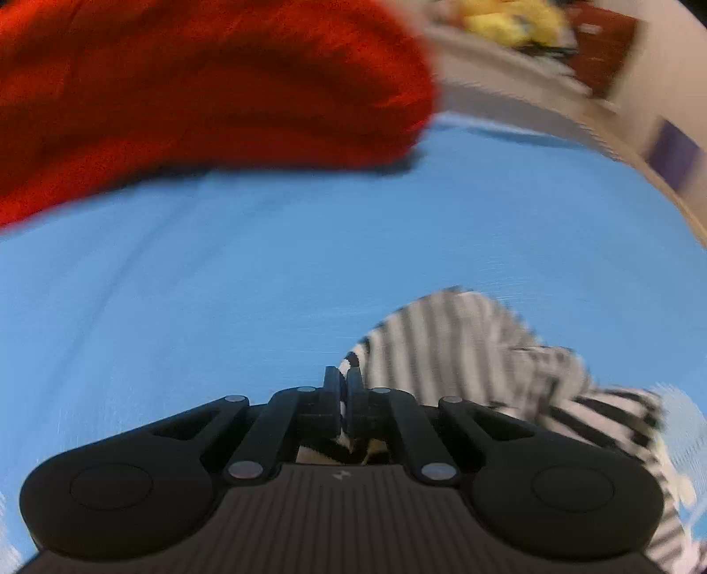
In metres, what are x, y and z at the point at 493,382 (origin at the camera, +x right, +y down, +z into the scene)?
(0.081, 0.047, 0.165)

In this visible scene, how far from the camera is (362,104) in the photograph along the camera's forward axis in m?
0.26

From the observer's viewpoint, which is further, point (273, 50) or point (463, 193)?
point (463, 193)

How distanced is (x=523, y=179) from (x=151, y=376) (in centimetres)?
49.3

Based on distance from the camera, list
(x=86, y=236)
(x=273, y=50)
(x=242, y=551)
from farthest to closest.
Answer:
(x=86, y=236), (x=273, y=50), (x=242, y=551)

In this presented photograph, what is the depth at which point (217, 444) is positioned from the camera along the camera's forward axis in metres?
0.07

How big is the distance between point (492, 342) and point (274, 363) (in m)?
0.13

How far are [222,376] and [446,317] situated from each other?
0.14m

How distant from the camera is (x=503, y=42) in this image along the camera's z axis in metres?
0.61

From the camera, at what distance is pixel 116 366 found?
17.9cm

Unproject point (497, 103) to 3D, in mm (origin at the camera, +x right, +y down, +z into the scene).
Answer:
(370, -474, 644)

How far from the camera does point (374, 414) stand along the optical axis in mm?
100

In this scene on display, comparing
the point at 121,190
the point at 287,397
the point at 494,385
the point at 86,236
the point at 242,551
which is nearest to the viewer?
the point at 242,551

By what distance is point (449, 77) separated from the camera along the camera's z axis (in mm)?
700

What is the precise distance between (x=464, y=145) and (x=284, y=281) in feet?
1.21

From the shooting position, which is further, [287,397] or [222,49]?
[222,49]

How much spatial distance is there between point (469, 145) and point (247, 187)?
342mm

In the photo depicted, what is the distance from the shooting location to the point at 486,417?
83 millimetres

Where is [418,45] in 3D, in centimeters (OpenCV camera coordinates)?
(6.8, -23.8, 24.0)

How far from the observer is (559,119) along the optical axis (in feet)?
2.38

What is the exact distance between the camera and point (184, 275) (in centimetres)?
23.3

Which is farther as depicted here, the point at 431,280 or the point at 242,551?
the point at 431,280

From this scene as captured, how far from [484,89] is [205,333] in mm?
916
